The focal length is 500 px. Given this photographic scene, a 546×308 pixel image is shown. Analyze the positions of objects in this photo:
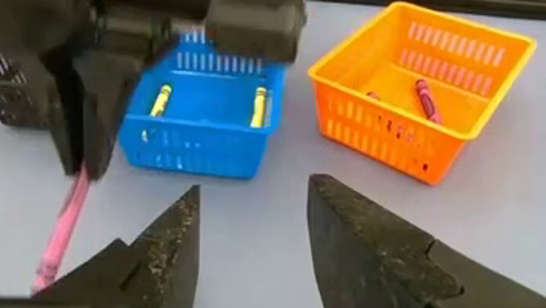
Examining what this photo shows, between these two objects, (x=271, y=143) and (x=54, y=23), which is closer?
(x=54, y=23)

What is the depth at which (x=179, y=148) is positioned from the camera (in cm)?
32.3

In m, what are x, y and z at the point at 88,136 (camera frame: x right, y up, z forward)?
(-0.084, 0.008, 0.218)

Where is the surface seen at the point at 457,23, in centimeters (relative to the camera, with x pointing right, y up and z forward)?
(14.9, 10.7, 42.5)

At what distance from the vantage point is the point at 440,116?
0.413 meters

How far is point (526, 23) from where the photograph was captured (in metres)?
0.538

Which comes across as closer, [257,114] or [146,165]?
[146,165]

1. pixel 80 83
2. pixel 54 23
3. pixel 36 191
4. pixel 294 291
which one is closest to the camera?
pixel 54 23

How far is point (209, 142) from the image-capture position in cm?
31.5

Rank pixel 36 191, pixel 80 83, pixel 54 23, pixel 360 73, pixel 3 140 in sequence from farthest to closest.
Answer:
pixel 360 73 > pixel 3 140 > pixel 36 191 > pixel 80 83 > pixel 54 23

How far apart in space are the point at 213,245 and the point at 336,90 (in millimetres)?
131

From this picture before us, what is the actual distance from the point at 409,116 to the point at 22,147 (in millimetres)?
274

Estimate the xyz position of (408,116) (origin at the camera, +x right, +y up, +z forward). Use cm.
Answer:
(8.2, 2.4, 32.2)

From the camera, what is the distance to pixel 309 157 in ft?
1.212

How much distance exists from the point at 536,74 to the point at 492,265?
230 millimetres

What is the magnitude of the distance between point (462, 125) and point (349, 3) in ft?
0.704

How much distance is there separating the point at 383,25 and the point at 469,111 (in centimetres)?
9.7

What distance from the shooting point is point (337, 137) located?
0.378 m

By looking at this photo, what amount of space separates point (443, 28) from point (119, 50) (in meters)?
0.322

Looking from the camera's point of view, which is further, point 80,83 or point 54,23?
point 80,83

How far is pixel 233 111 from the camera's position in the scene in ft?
1.313

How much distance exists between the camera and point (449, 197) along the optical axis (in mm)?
351

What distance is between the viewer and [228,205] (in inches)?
12.96
